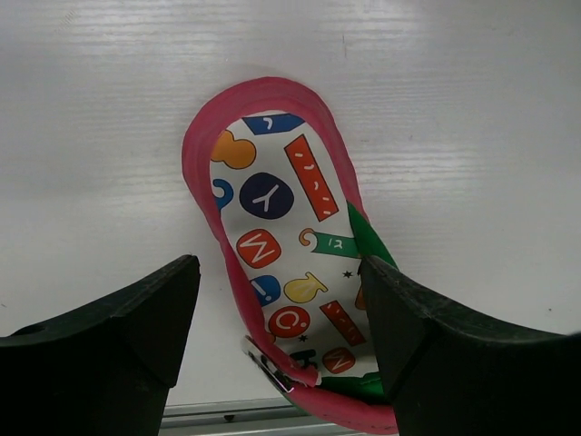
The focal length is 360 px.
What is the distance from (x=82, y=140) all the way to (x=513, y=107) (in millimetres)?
244

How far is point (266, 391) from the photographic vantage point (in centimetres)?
28.4

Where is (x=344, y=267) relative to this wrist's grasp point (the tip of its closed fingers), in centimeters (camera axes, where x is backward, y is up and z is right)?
(-4.9, -0.9, 3.5)

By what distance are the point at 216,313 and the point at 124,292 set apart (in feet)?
0.500

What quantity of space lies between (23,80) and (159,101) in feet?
0.214

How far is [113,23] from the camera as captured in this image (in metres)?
0.168

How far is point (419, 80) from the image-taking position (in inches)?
7.63

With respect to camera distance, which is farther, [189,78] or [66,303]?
[66,303]

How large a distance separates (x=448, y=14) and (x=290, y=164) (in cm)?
11.4

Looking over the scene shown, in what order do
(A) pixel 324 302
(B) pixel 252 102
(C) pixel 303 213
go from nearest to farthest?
(B) pixel 252 102
(C) pixel 303 213
(A) pixel 324 302

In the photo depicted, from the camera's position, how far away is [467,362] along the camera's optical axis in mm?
61

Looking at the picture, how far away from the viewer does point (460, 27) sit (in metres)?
0.184

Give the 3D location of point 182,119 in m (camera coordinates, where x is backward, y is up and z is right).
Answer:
(-0.190, 0.056, -0.059)

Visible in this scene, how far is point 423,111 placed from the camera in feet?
0.660

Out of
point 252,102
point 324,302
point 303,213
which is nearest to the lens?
point 252,102

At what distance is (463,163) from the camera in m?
0.218

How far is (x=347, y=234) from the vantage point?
0.616ft

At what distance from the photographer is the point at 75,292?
229 mm

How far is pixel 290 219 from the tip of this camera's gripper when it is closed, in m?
0.038

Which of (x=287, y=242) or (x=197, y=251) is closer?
(x=287, y=242)

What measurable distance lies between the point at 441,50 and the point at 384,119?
0.148 feet

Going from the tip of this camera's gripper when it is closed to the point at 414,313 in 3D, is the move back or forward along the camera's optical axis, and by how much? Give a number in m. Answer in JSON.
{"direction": "back", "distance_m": 0.063}

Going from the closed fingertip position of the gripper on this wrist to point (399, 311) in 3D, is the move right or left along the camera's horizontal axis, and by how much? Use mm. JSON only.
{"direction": "right", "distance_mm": 35}

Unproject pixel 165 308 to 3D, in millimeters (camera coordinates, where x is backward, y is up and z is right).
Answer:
(-112, -27, -40)

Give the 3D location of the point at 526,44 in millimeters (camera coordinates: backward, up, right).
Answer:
(-191, 97, 127)

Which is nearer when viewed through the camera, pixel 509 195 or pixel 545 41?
pixel 545 41

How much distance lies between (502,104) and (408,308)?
0.565 feet
